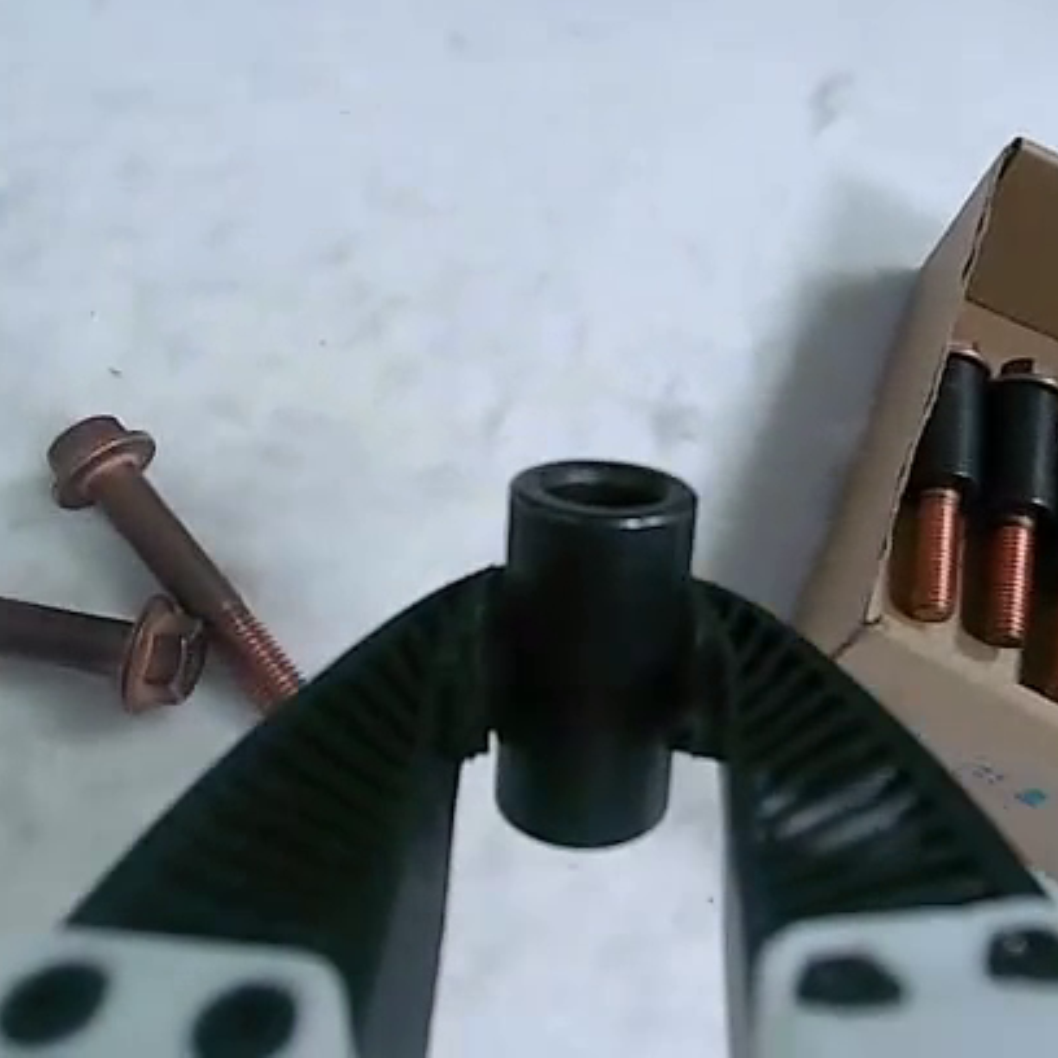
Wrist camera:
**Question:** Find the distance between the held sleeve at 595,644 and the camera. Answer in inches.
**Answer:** 5 inches.

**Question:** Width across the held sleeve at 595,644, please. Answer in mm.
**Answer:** Roughly 24 millimeters.

